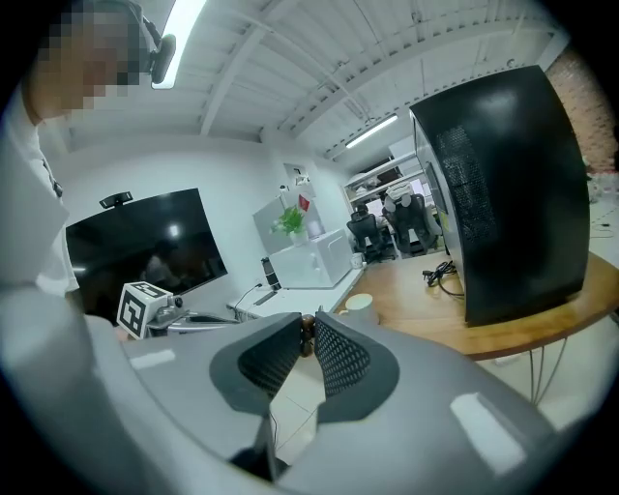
the spot at (396, 312) depth (m)	0.41
distance from camera to the spot at (212, 215) (m)	1.32
range to the spot at (314, 247) (m)	0.69
nearer of the spot at (231, 131) and the spot at (372, 181)	spot at (231, 131)
the spot at (287, 114) camera range (m)	1.95
measured depth of the spot at (288, 122) (m)	2.12
